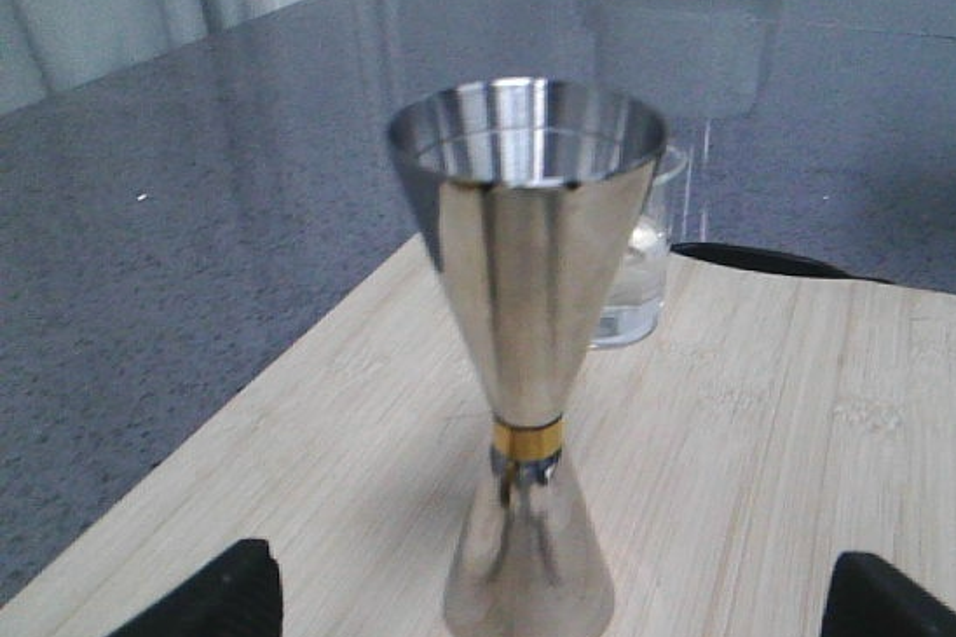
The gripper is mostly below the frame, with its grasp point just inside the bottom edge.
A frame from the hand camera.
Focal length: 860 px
I need to center on the wooden board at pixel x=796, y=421. Shift left or right?
Options: left | right
=> right
Give me the fingertip distance to the jigger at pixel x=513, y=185.
Options: 5.9 centimeters | 12.3 centimeters
=> 5.9 centimeters
What's the depth of the wooden board in this frame?
Options: 17.8 centimeters | 26.3 centimeters | 38.9 centimeters | 57.4 centimeters
=> 26.3 centimeters
